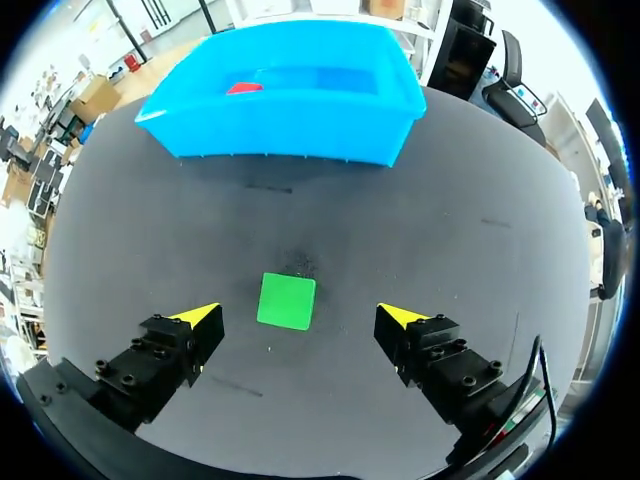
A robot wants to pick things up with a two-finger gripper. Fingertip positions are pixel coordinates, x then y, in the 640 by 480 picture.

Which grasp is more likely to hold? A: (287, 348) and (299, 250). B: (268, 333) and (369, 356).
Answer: A

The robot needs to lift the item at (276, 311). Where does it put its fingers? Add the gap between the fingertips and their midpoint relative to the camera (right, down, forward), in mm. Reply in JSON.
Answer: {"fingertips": [[253, 295], [333, 303]], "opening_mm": 52, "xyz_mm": [-10, 42, 129]}

